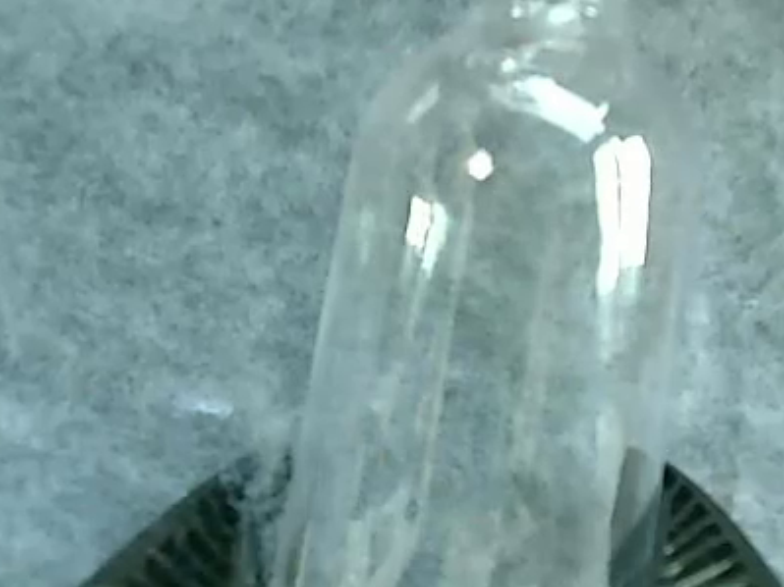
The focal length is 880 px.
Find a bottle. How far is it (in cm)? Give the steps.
Pixel: (478, 460)
Opposite edges: (321, 321), (666, 387)
Apparent size = sqrt((666 - 321)^2 + (387 - 321)^2) = 351 px
Actual size ≈ 5.4 cm
Distance from the camera = focal length * actual size / apparent size = 880 * 5.4 / 351 = 13.5 cm
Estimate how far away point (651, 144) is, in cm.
13.9
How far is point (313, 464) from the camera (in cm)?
13.3
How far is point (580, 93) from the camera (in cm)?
14.0
